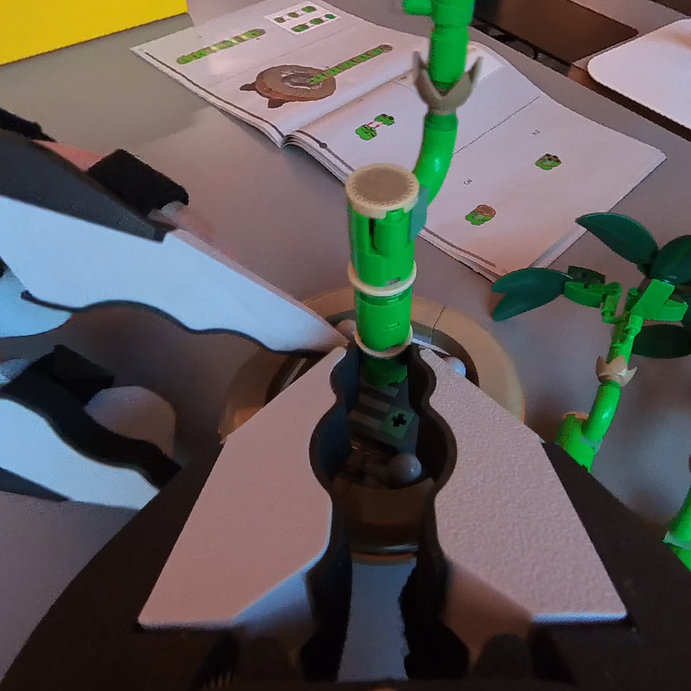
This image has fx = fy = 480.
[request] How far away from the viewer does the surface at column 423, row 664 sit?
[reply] 0.149 meters
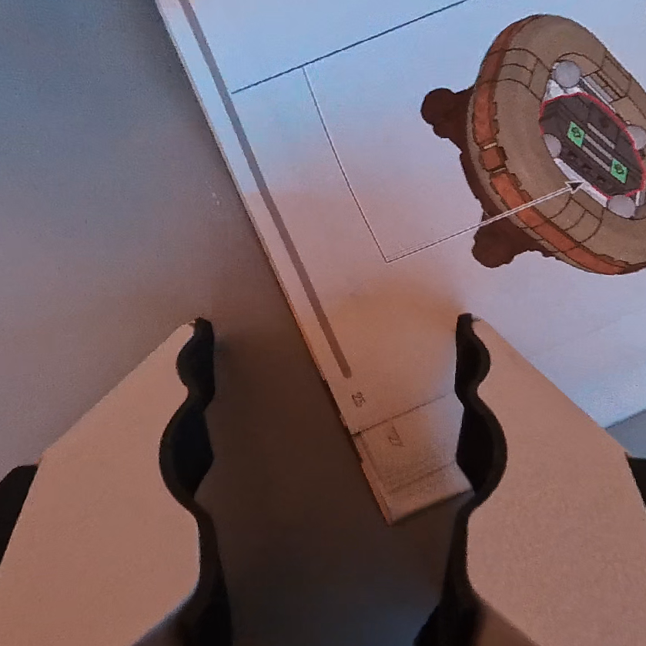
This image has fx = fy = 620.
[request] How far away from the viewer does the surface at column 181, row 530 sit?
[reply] 0.079 meters
